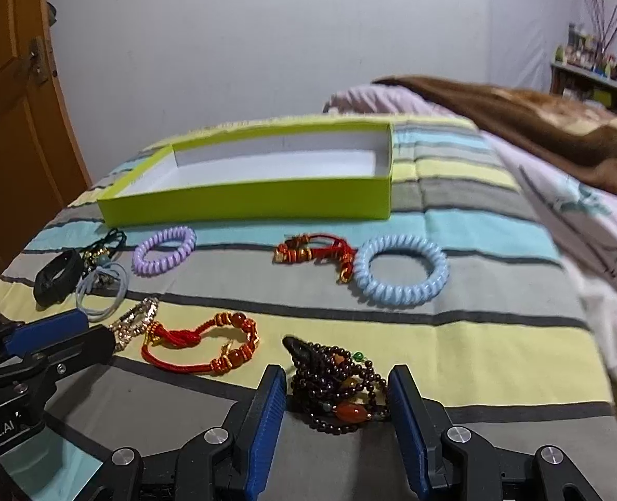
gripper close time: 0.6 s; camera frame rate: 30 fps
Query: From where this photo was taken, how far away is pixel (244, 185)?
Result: 0.228 m
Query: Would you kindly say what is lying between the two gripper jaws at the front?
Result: A bundle of dark beads with a reddish-orange bead is between the gripper jaws.
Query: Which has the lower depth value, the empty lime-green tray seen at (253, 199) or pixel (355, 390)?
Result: pixel (355, 390)
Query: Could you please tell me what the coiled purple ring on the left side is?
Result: It looks like a spiral hair tie.
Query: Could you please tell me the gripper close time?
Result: 0.6 s
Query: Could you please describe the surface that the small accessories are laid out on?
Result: They are on a striped cloth in grey, yellow and light blue with dark lines.
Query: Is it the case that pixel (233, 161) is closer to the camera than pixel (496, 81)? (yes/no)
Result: yes
